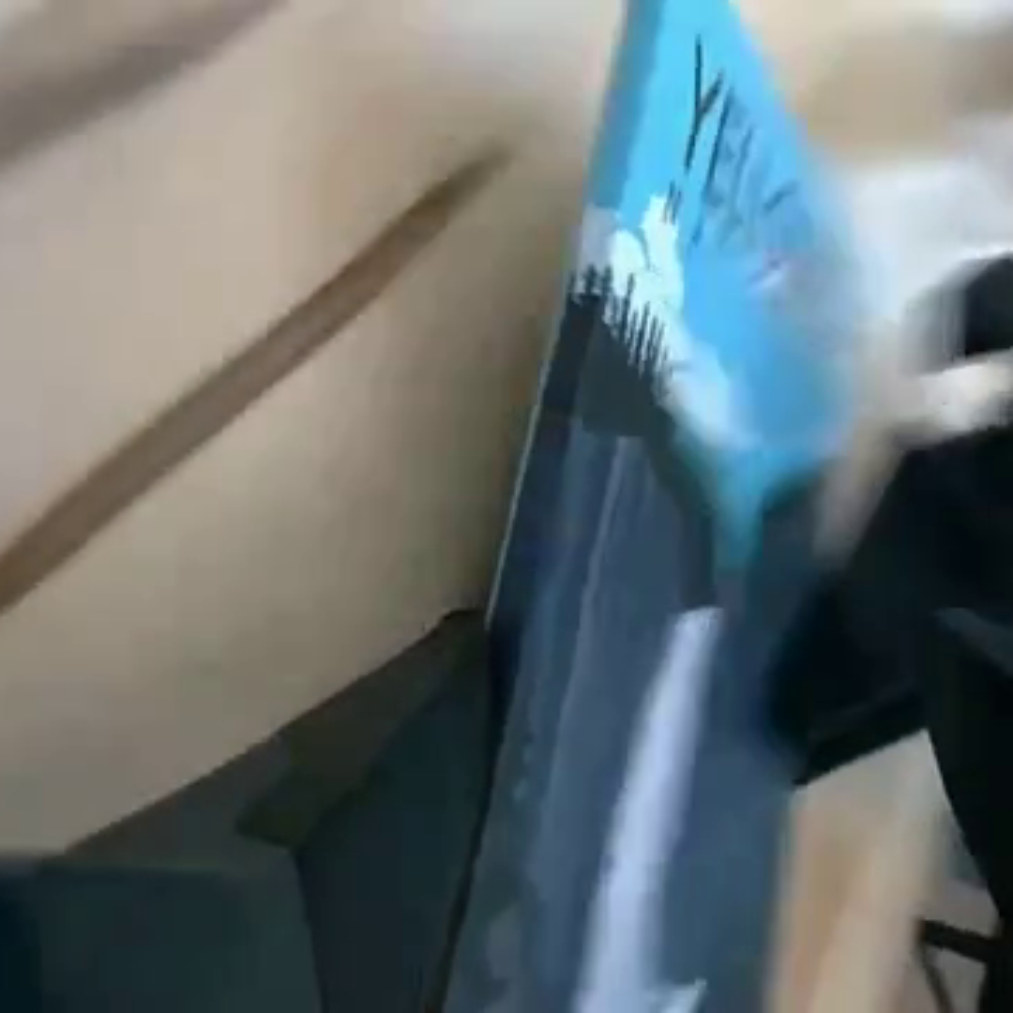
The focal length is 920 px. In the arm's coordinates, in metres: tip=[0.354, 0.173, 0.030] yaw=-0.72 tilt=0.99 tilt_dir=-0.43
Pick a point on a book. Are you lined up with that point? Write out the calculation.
Book: pixel (685, 367)
Spot straight below the gripper: (634, 647)
Offset right in the picture ≈ 0.009 m
Offset up in the picture ≈ 0.036 m
Picture right, in the arm's axes = (cos(yaw), sin(yaw)) = (cos(-0.72), sin(-0.72)) = (0.752, -0.659)
Picture up, in the arm's axes = (-sin(yaw), cos(yaw)) = (0.659, 0.752)
Move = offset right * picture right + offset up * picture up = 0.009 * (0.752, -0.659) + 0.036 * (0.659, 0.752) = (0.030, 0.021) m
Goal = tip + move = (0.354, 0.173) + (0.030, 0.021) = (0.384, 0.194) m
Length of the move = sqrt(0.030^2 + 0.021^2) = 0.037 m
Lined up (within 0.02 m)? 0.037 >= 0.02, so no
